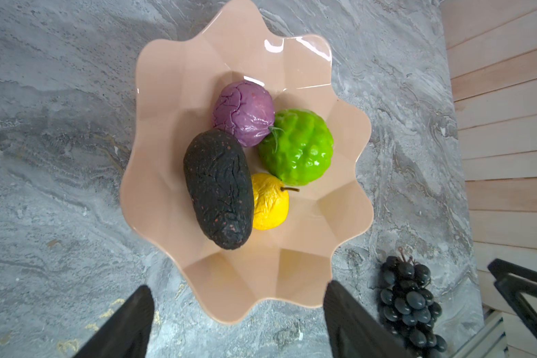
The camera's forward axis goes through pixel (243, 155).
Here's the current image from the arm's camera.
Report the vector from the camera to the dark avocado as three numbers in m, with axes x right, y down, z forward.
Answer:
(-0.015, 0.012, 0.171)
